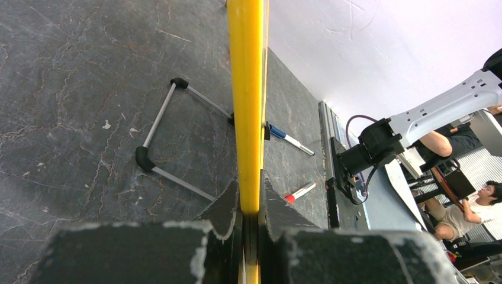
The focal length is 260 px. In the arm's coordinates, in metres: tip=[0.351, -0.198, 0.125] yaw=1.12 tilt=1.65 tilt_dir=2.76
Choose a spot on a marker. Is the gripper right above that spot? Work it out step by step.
Marker: at (303, 189)
Spot straight below the gripper: (159, 242)
Offset right in the image ~ 0.222 m
Offset up in the image ~ 0.160 m
Image right, in the arm's axes = (cos(yaw), sin(yaw)) = (cos(1.12), sin(1.12)) = (0.436, 0.900)
Image up, in the arm's axes = (-sin(yaw), cos(yaw)) = (-0.900, 0.436)
Move = offset right * image right + offset up * image up = 0.222 * (0.436, 0.900) + 0.160 * (-0.900, 0.436) = (-0.047, 0.270) m
New position = tip + move = (0.351, -0.198) + (-0.047, 0.270) = (0.304, 0.072) m
Length of the move = sqrt((-0.047)**2 + 0.270**2) = 0.274 m
Lined up (within 0.02 m)? 0.274 >= 0.02, so no
